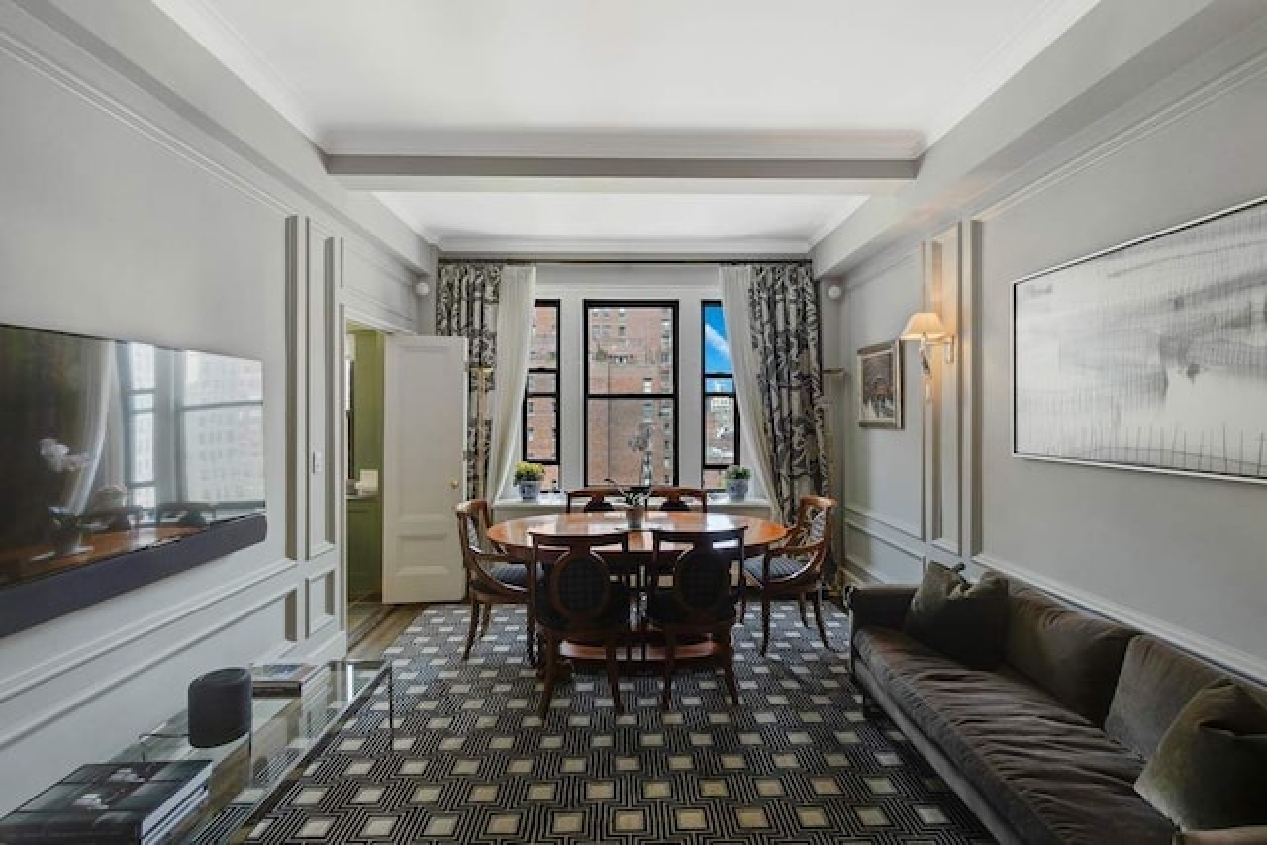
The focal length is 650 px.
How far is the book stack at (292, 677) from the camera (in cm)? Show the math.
Endpoints: (251, 676), (324, 675)
Physical span ≈ 29.0 cm
Span in pixels = √((324 − 251)² + (676 − 675)²) = 73 px
Depth = focal length × physical span / span in pixels = 650 × 29.0 / 73 = 258.2 cm
